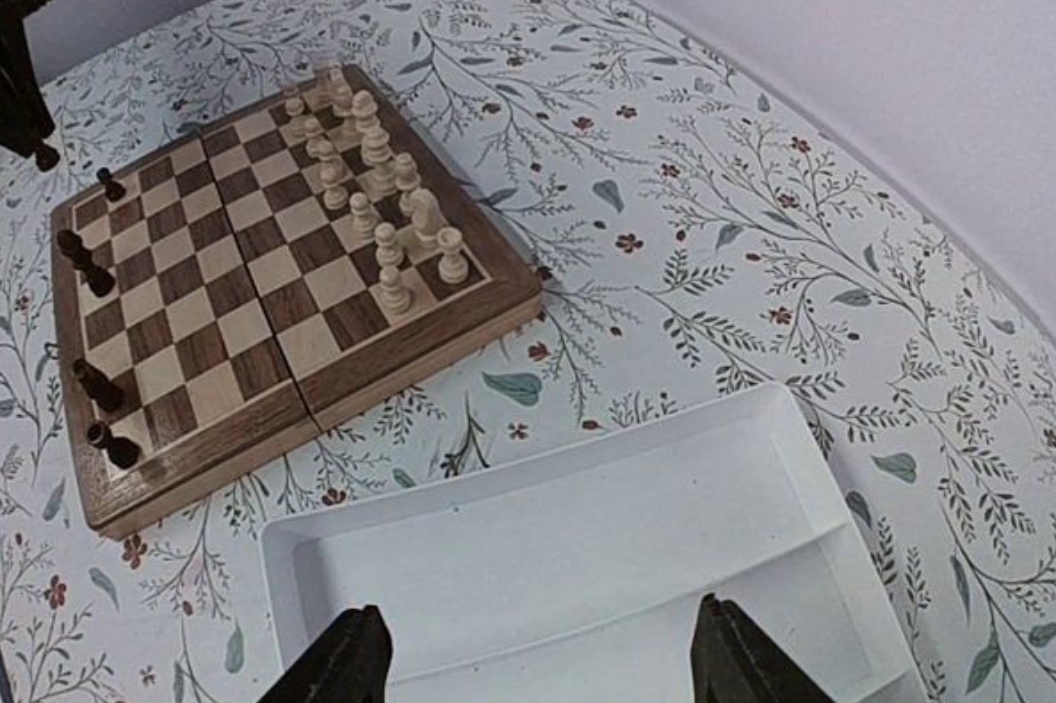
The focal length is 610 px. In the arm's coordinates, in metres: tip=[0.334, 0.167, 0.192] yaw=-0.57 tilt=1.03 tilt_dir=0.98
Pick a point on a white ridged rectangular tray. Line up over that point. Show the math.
White ridged rectangular tray: at (540, 582)
Going straight down, the gripper lands at: (528, 667)
Offset right in the image ≈ 0.007 m
Offset up in the image ≈ 0.040 m
Image right, in the arm's axes = (cos(yaw), sin(yaw)) = (cos(-0.57), sin(-0.57)) = (0.842, -0.540)
Image up, in the arm's axes = (-sin(yaw), cos(yaw)) = (0.540, 0.842)
Move = offset right × image right + offset up × image up = 0.007 × (0.842, -0.540) + 0.040 × (0.540, 0.842) = (0.027, 0.030) m
Goal = tip + move = (0.334, 0.167) + (0.027, 0.030) = (0.361, 0.197) m
Length of the move = √(0.027² + 0.030²) = 0.040 m
Lined up already (within 0.02 m)? 0.040 ≥ 0.02, so no
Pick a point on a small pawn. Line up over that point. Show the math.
Small pawn: at (453, 266)
Going straight down, the gripper lands at: (528, 667)
Offset right in the image ≈ -0.037 m
Offset up in the image ≈ 0.202 m
Image right, in the arm's axes = (cos(yaw), sin(yaw)) = (cos(-0.57), sin(-0.57)) = (0.842, -0.540)
Image up, in the arm's axes = (-sin(yaw), cos(yaw)) = (0.540, 0.842)
Move = offset right × image right + offset up × image up = -0.037 × (0.842, -0.540) + 0.202 × (0.540, 0.842) = (0.078, 0.190) m
Goal = tip + move = (0.334, 0.167) + (0.078, 0.190) = (0.412, 0.357) m
Length of the move = √(0.078² + 0.190²) = 0.205 m
Lined up already (within 0.02 m)? 0.205 ≥ 0.02, so no
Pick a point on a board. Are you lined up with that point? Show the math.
Board: at (244, 333)
Going straight down, the gripper lands at: (528, 667)
Offset right in the image ≈ -0.155 m
Offset up in the image ≈ 0.166 m
Image right, in the arm's axes = (cos(yaw), sin(yaw)) = (cos(-0.57), sin(-0.57)) = (0.842, -0.540)
Image up, in the arm's axes = (-sin(yaw), cos(yaw)) = (0.540, 0.842)
Move = offset right × image right + offset up × image up = -0.155 × (0.842, -0.540) + 0.166 × (0.540, 0.842) = (-0.041, 0.223) m
Goal = tip + move = (0.334, 0.167) + (-0.041, 0.223) = (0.293, 0.390) m
Length of the move = √((-0.041)² + 0.223²) = 0.227 m
Lined up (within 0.02 m)? 0.227 ≥ 0.02, so no
